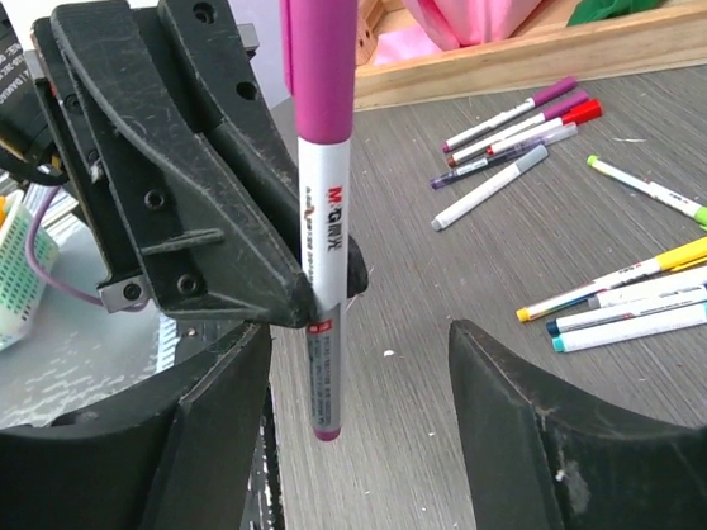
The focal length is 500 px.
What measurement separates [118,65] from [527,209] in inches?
13.81

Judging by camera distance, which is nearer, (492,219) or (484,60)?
(492,219)

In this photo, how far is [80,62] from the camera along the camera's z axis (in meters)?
0.144

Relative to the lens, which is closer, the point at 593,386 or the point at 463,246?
the point at 593,386

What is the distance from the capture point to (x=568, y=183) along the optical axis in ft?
1.369

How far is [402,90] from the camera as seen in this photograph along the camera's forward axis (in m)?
0.587

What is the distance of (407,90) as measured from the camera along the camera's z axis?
583 mm

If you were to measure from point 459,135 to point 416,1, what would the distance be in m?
0.150

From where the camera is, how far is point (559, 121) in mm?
451

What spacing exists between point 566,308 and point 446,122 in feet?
0.897

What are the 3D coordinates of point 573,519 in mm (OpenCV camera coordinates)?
(28, 33, 62)

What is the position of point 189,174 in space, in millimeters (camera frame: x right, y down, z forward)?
(-43, -24, 133)

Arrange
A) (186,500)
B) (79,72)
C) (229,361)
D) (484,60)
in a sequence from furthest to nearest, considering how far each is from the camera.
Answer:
(484,60), (79,72), (229,361), (186,500)

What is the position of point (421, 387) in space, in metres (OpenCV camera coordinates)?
(0.052, 0.093, 0.376)

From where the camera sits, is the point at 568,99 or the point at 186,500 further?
the point at 568,99

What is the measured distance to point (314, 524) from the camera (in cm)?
35.4

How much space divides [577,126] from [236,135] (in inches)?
15.56

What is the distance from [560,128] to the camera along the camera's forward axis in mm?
447

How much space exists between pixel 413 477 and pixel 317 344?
0.838 ft

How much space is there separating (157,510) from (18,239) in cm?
82.4

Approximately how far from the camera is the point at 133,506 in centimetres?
6.3

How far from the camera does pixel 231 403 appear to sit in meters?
0.105

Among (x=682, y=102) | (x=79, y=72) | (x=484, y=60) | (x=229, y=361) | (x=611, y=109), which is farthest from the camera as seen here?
(x=484, y=60)
